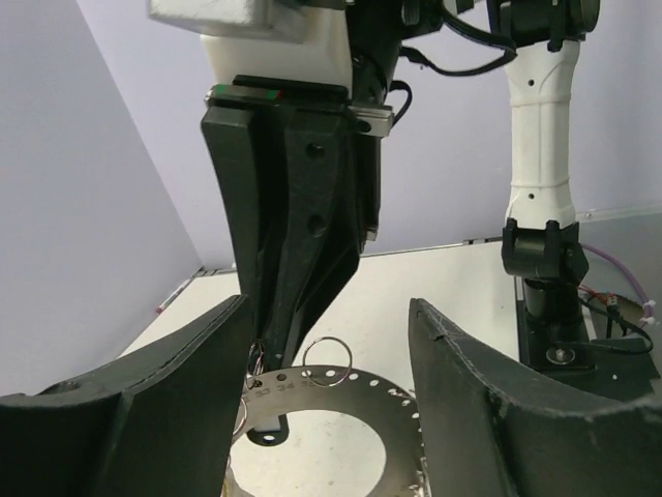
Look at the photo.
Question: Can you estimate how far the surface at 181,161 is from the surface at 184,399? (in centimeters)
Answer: 99.5 cm

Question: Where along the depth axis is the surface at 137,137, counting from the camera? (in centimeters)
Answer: 99.7 cm

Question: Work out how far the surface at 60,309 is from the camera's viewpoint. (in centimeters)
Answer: 79.6 cm

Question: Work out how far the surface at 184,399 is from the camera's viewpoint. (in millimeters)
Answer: 90 mm

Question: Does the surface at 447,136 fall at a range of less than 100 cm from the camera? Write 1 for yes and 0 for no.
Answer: 1

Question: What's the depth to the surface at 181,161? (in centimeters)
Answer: 101.0 cm

